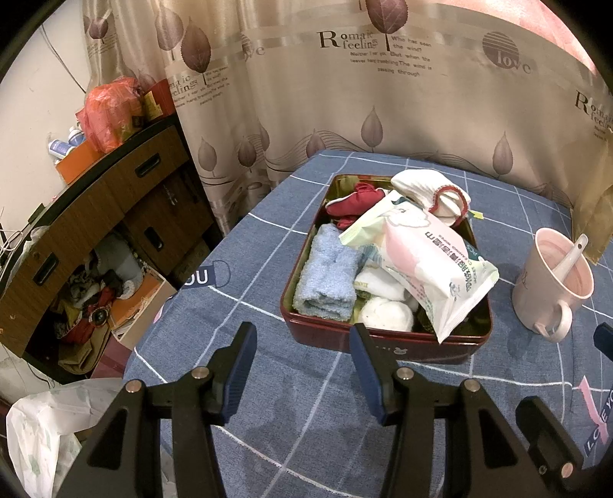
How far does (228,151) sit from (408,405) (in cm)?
66.2

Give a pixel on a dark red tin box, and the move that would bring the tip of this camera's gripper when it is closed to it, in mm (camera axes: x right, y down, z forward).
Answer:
(383, 341), offset (61, 23, 32)

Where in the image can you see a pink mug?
(552, 279)

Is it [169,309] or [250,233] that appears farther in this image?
[250,233]

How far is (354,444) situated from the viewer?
0.138 metres

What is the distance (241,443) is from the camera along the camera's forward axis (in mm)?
148

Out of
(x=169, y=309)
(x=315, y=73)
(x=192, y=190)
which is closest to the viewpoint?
(x=169, y=309)

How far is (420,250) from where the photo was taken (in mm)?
154

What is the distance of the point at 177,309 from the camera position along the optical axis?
255 millimetres

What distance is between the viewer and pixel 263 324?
23.3 centimetres

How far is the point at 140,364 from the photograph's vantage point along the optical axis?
21.0cm

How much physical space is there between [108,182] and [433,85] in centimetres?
77.7

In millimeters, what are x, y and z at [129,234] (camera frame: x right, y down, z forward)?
(-549, -94, 596)

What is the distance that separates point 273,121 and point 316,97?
4.51 inches

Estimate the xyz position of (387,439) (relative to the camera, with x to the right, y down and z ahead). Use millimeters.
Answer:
(66, 135, 135)

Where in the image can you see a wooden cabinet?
(88,214)

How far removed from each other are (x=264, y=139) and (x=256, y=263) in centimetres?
36.3

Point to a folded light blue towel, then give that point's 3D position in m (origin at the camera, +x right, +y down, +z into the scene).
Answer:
(328, 276), at (0.024, 0.011, 0.215)

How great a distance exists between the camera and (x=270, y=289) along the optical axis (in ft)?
0.869

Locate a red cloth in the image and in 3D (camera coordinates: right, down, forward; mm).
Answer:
(354, 202), at (51, -61, 223)

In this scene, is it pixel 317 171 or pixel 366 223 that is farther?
pixel 317 171

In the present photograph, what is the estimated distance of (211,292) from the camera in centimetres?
27.2
